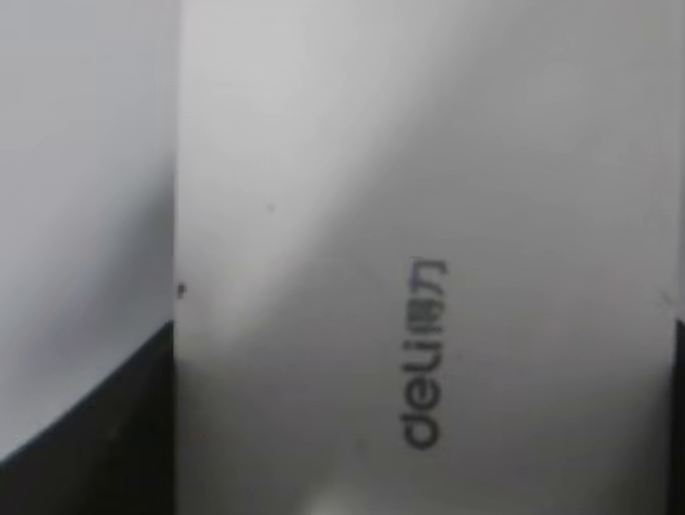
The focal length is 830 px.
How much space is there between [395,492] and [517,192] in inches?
1.47

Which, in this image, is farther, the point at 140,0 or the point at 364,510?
the point at 140,0

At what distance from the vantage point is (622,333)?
96 millimetres

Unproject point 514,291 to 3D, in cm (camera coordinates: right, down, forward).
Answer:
(2.0, 0.4, 9.5)

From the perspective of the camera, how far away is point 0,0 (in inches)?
5.33

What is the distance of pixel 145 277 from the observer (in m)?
0.139

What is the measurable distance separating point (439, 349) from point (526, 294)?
12mm

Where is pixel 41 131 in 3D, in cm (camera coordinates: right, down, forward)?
(-4.8, -2.0, 13.8)

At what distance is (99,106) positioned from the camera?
13.7cm

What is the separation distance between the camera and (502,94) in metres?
0.093

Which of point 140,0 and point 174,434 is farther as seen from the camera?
point 140,0

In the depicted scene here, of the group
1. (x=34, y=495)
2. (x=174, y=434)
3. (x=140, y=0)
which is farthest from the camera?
(x=140, y=0)

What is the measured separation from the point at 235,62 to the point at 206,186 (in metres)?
0.015

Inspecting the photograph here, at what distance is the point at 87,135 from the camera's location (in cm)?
13.7

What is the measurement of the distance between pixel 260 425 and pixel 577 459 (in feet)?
0.122

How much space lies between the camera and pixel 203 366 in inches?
4.01

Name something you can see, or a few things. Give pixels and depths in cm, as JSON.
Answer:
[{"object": "eraser", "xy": [425, 79], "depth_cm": 9.3}]

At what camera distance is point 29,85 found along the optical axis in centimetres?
13.7
